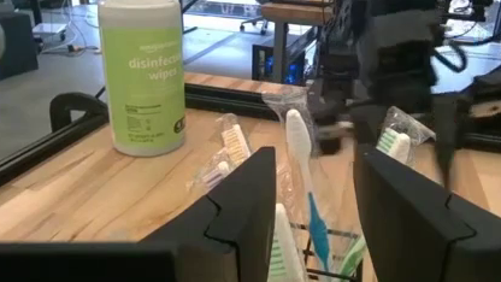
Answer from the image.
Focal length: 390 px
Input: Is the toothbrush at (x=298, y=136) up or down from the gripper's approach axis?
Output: Down
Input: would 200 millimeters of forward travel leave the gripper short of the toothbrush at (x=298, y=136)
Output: No
